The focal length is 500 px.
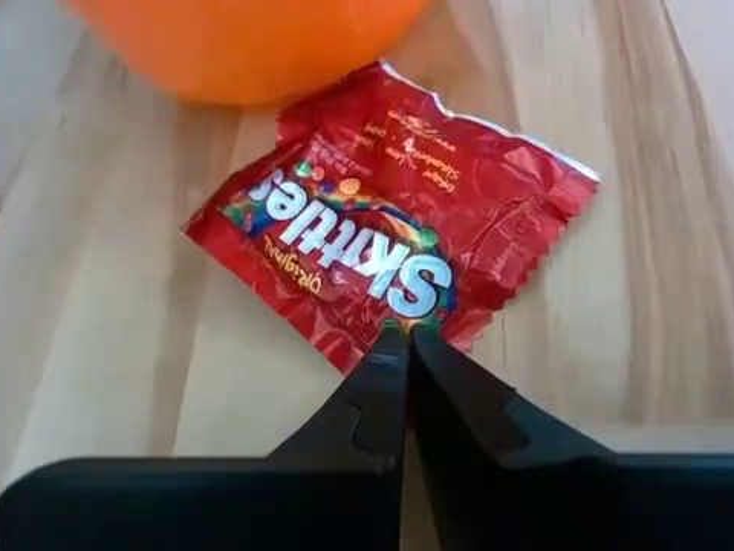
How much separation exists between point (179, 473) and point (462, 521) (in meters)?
0.052

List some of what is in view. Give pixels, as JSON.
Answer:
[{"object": "red squarish candy packet", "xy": [389, 216]}]

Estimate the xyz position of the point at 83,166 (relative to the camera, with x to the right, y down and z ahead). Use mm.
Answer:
(-74, -28, 129)

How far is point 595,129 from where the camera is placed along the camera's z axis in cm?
9.7

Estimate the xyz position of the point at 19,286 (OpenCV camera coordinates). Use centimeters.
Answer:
(-8.1, 0.3, 11.6)

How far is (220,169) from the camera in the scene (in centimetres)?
11.7

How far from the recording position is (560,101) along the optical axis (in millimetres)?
101

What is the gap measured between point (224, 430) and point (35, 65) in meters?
0.140

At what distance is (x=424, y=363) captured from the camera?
87 mm

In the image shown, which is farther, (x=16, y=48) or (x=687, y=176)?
(x=16, y=48)

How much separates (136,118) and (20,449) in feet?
0.275

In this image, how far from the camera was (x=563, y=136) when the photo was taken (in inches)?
3.85

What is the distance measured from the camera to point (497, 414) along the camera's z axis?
69 millimetres

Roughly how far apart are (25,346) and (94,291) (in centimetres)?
1.9

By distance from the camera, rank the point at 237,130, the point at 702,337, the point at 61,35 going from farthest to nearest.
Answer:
the point at 61,35 → the point at 237,130 → the point at 702,337

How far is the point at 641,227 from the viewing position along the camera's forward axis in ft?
0.285

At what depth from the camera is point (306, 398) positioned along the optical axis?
0.089 m

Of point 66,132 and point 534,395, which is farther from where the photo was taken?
point 66,132
